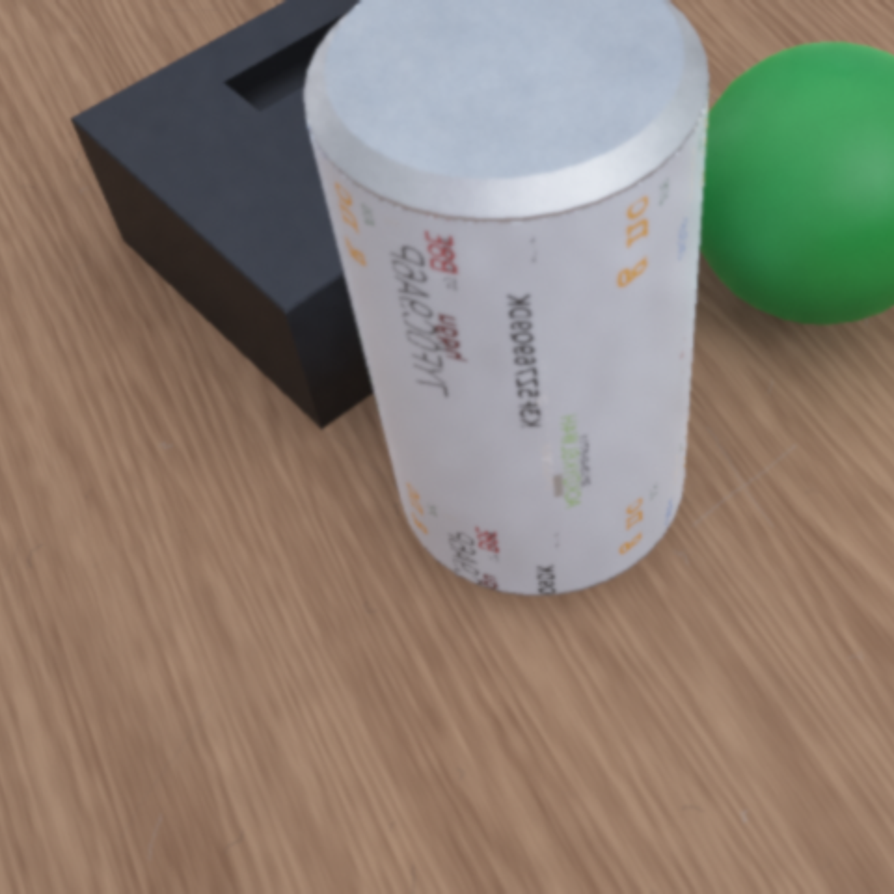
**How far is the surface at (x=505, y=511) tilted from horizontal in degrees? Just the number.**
90

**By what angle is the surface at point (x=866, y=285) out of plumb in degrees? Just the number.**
0

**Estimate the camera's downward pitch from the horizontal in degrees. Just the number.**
53

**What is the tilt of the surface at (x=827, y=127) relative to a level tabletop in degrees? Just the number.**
23

